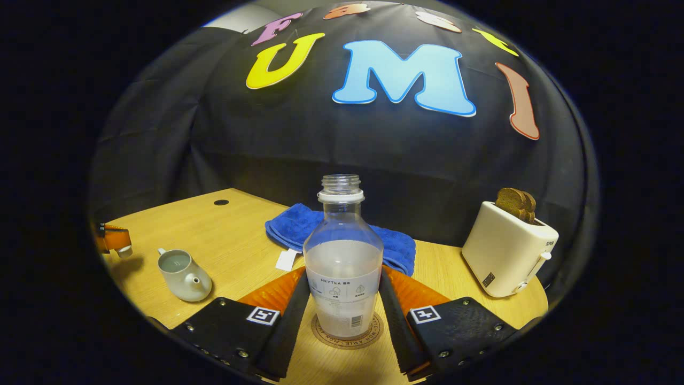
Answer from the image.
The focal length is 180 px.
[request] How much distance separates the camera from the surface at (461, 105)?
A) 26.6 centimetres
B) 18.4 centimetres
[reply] A)
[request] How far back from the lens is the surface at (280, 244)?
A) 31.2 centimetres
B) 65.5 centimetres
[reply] A)
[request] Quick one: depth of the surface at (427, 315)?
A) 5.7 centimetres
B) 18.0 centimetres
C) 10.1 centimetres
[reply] A)
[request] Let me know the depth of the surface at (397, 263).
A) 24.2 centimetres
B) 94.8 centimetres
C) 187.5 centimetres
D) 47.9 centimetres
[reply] A)
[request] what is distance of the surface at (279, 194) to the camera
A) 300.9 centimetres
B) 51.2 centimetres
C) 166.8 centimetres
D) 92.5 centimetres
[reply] B)
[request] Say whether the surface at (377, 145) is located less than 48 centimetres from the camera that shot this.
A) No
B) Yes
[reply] B)
